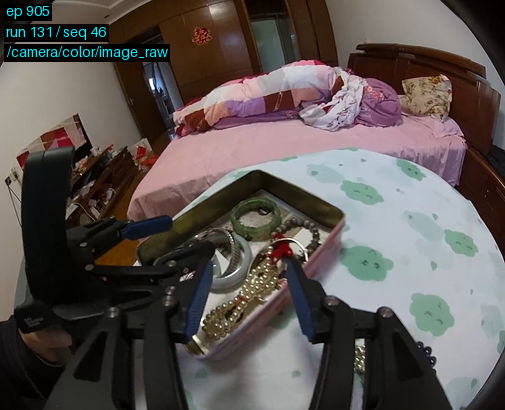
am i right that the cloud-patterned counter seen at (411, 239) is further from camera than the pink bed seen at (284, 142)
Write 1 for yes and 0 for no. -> 0
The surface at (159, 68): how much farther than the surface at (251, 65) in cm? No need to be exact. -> 66 cm
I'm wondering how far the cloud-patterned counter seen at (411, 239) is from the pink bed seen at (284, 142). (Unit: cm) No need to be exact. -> 68 cm
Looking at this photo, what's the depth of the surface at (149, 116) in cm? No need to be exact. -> 299 cm
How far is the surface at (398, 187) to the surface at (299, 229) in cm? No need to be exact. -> 18 cm
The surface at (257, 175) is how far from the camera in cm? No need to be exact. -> 27 cm
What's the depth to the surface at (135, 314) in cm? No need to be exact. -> 7 cm
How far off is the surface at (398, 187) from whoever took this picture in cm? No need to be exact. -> 23 cm
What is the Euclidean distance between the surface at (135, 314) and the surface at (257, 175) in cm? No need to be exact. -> 24 cm
